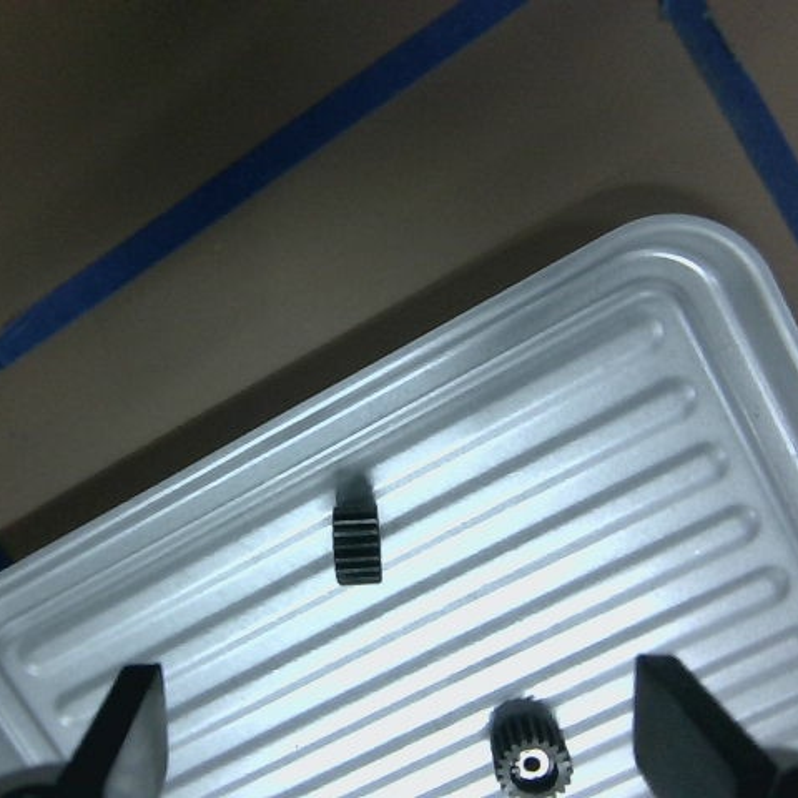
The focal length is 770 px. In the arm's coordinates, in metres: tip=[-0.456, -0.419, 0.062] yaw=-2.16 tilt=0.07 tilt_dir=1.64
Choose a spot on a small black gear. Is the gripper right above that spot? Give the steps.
Small black gear: at (531, 757)
Where the gripper would land: (393, 578)
Error right in the image: about 0.039 m
Error up in the image: about -0.050 m
Image right, in the arm's axes = (cos(yaw), sin(yaw)) = (cos(-2.16), sin(-2.16)) = (-0.556, -0.831)
Image up, in the arm's axes = (-sin(yaw), cos(yaw)) = (0.831, -0.556)
Move = error right * image right + error up * image up = 0.039 * (-0.556, -0.831) + (-0.050) * (0.831, -0.556) = (-0.063, -0.005) m
New position = tip + move = (-0.456, -0.419) + (-0.063, -0.005) = (-0.519, -0.424) m
Distance to move = sqrt((-0.063)^2 + (-0.005)^2) = 0.063 m
Lined up (within 0.02 m)? 0.063 >= 0.02, so no
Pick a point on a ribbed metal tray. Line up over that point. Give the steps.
Ribbed metal tray: at (612, 466)
Where the gripper would land: (393, 578)
Error right in the image: about 0.060 m
Error up in the image: about 0.033 m
Image right, in the arm's axes = (cos(yaw), sin(yaw)) = (cos(-2.16), sin(-2.16)) = (-0.556, -0.831)
Image up, in the arm's axes = (-sin(yaw), cos(yaw)) = (0.831, -0.556)
Move = error right * image right + error up * image up = 0.060 * (-0.556, -0.831) + 0.033 * (0.831, -0.556) = (-0.006, -0.068) m
New position = tip + move = (-0.456, -0.419) + (-0.006, -0.068) = (-0.462, -0.487) m
Distance to move = sqrt((-0.006)^2 + (-0.068)^2) = 0.068 m
Lined up before moving (within 0.02 m)? 0.068 >= 0.02, so no
